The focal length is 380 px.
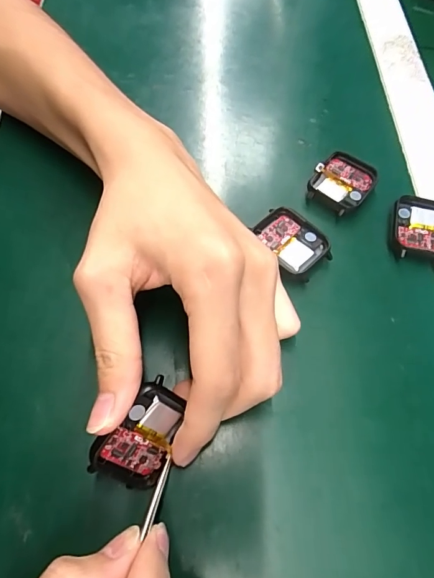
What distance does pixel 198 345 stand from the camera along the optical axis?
0.483 feet

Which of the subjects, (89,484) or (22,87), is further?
(22,87)

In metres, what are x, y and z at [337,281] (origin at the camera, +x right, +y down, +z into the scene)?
(0.072, -0.005, 0.224)

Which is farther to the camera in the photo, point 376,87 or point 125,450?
point 376,87

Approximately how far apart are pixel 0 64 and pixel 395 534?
34.2cm

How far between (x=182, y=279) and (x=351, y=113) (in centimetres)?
22.8

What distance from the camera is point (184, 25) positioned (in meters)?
0.341

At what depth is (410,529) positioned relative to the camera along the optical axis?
0.172 m

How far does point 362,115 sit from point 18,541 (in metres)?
0.339

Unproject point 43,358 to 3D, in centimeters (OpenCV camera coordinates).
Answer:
(-9.3, 3.7, 20.2)

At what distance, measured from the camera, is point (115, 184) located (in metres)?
0.184

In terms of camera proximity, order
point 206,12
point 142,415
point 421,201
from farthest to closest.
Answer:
1. point 206,12
2. point 421,201
3. point 142,415

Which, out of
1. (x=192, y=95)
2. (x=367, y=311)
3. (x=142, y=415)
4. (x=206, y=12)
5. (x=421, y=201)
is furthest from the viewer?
(x=206, y=12)

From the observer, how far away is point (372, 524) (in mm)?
172

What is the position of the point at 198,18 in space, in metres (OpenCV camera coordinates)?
(-0.017, -0.248, 0.345)

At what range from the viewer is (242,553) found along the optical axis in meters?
0.164

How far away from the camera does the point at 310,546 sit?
16.7 cm

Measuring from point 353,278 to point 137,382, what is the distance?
0.464 ft

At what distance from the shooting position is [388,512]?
0.174 metres

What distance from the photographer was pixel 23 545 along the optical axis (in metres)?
0.166

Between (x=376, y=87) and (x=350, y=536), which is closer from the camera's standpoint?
(x=350, y=536)

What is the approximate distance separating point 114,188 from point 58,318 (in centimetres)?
8.1
